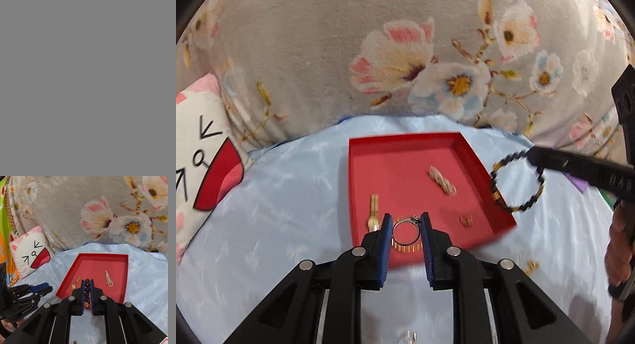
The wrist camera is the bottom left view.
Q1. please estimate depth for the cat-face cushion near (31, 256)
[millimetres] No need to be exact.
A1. 503

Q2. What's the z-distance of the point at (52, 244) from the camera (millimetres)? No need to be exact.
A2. 649

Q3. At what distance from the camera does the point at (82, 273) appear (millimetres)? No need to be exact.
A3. 378

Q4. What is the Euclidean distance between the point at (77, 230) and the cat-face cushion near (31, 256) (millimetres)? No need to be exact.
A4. 379

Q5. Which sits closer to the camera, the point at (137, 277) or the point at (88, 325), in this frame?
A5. point at (88, 325)

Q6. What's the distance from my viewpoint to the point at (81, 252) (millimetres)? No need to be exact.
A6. 495

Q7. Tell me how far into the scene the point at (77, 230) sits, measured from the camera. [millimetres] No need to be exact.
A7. 440

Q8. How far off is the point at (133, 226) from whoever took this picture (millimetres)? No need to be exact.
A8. 278

